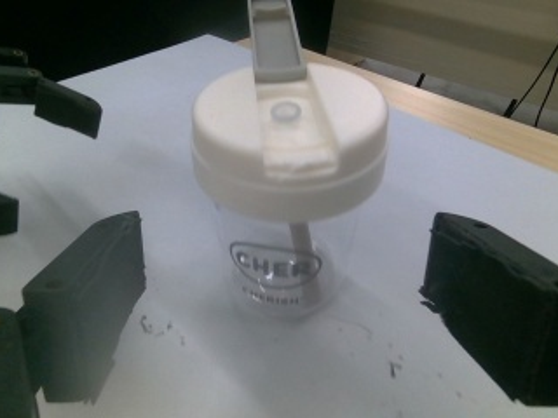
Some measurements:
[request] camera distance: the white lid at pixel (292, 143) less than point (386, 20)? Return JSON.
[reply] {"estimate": true}
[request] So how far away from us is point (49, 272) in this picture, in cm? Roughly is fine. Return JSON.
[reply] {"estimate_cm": 7}
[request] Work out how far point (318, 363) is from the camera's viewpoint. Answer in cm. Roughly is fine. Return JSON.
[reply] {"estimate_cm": 19}
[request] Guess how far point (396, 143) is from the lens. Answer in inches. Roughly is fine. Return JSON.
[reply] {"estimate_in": 13}
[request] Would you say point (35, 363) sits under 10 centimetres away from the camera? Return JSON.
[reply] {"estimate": true}
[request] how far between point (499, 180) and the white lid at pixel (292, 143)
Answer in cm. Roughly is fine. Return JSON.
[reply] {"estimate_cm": 23}
